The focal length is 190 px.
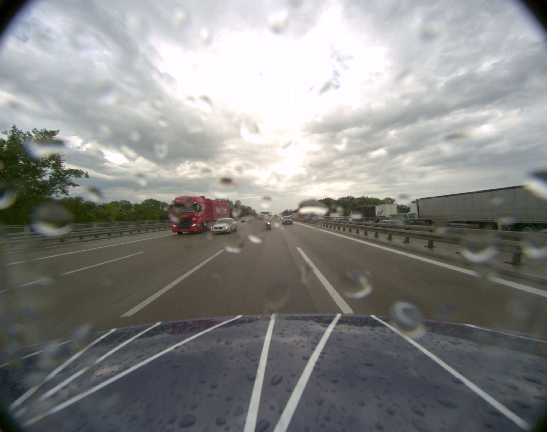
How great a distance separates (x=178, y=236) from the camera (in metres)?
17.5

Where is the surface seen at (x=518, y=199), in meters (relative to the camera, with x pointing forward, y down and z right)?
(15.06, -1.43, 19.14)

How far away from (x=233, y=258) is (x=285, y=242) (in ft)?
16.1

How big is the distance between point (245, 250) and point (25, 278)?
7200 millimetres

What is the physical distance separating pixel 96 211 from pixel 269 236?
50.6 meters

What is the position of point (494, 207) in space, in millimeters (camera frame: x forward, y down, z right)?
(16671, -909, 19111)

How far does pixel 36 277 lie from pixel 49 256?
5.12 m

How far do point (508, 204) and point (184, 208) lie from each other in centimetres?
2849

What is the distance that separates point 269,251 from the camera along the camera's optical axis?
29.2 feet

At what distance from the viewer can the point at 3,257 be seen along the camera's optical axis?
376 inches

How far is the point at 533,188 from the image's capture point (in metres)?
14.3

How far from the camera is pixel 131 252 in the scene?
9899 millimetres

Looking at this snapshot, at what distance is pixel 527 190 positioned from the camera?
14.6 m

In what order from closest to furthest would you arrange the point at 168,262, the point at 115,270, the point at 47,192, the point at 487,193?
the point at 115,270 < the point at 168,262 < the point at 487,193 < the point at 47,192

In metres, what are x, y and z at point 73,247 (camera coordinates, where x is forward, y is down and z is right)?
(12.46, 1.91, -13.02)

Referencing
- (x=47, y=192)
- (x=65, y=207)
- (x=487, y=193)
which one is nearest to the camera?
(x=487, y=193)

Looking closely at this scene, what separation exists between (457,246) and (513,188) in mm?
16393

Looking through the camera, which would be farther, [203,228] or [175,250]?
[203,228]

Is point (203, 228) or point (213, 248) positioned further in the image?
point (203, 228)

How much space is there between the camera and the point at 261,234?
16.9 m

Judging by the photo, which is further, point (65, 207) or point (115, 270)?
point (65, 207)

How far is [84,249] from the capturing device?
11.6 m

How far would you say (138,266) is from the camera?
679cm
